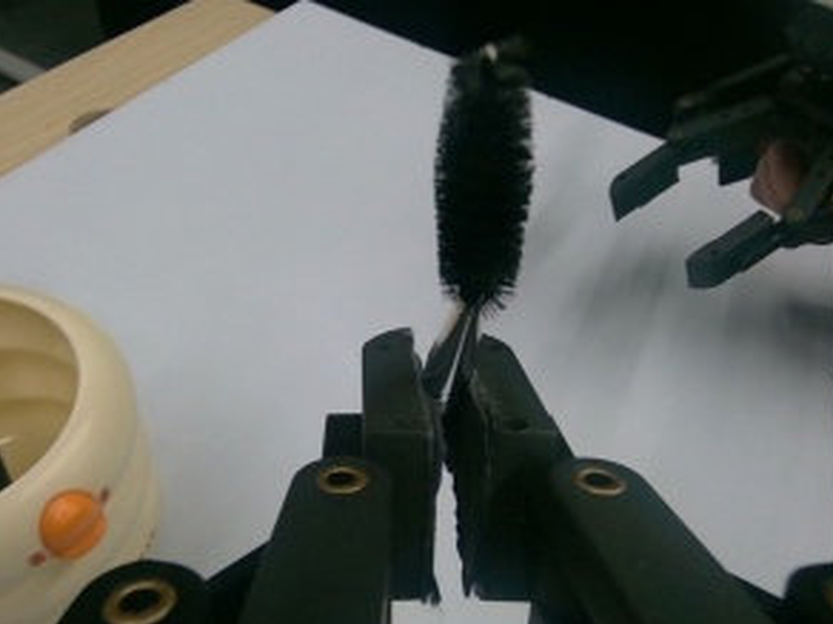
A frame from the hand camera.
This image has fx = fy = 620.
the orange knob @ (72, 520) camera distance (meters) ... 0.16
